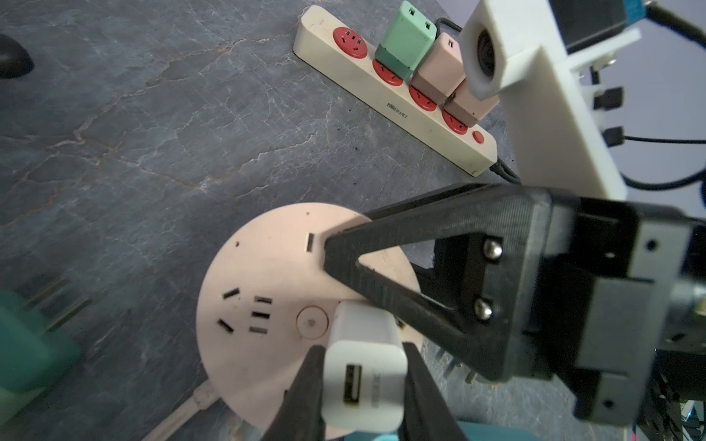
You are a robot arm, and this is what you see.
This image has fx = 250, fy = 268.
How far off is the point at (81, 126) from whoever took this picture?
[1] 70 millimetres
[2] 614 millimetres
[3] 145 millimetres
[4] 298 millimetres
3
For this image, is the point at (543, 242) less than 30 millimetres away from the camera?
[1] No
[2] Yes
1
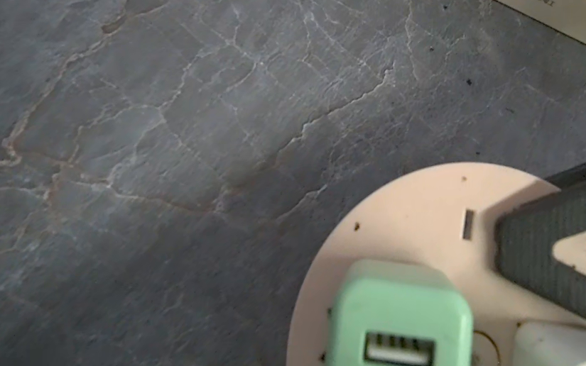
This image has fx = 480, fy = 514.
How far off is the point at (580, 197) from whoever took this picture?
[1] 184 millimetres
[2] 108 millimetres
2
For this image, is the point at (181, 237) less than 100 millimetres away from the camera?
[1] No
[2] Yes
1
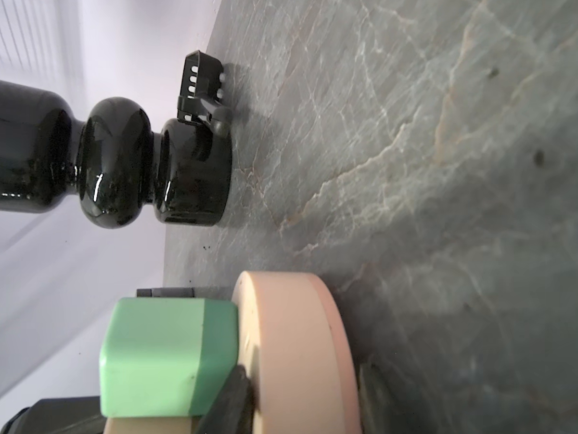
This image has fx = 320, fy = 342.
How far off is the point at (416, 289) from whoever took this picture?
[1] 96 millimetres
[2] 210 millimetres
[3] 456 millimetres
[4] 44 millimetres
1
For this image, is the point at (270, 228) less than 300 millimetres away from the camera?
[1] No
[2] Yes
2
